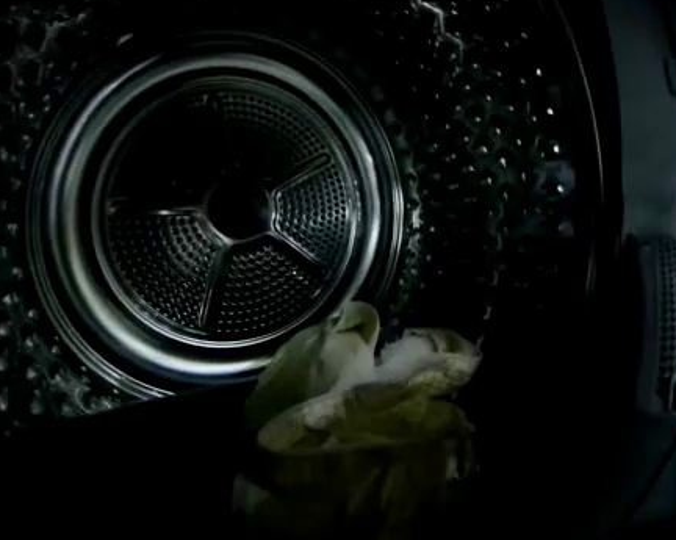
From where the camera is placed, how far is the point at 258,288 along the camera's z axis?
37.0 centimetres

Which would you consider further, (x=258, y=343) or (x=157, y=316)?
(x=258, y=343)

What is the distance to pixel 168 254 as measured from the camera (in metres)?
0.304

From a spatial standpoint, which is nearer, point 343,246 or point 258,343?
point 258,343

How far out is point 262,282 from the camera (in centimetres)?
37.1

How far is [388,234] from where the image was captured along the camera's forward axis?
438mm

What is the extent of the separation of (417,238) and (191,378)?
1.405 ft

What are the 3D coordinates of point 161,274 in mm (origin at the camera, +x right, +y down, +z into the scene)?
(-250, 5, 302)

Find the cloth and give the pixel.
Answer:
[363,399]

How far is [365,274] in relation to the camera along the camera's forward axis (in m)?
0.436

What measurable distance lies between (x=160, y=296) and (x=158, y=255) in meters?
0.057

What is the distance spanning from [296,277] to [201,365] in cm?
20.0

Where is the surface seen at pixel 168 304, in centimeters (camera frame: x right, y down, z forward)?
(-24.5, 4.8, 30.8)

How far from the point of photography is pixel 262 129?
0.341m

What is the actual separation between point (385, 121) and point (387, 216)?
0.579 feet

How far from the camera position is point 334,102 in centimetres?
36.6

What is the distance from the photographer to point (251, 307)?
0.365 m

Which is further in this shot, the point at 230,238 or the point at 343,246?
the point at 343,246
